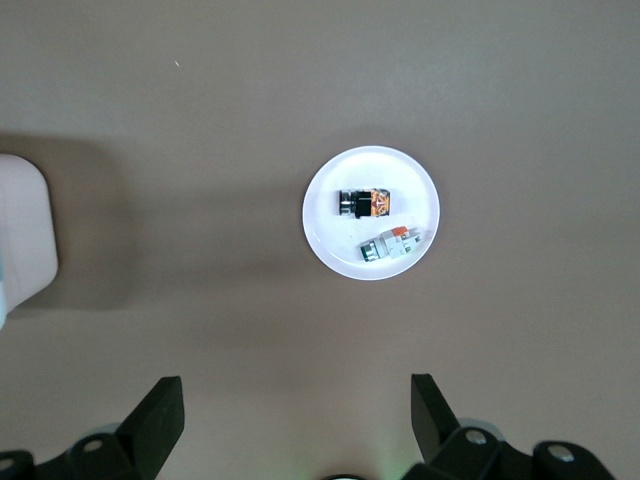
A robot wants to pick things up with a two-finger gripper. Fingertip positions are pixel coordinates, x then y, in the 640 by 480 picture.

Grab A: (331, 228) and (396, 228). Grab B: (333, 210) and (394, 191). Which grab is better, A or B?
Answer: B

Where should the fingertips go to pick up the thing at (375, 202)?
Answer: [[363, 182], [363, 223]]

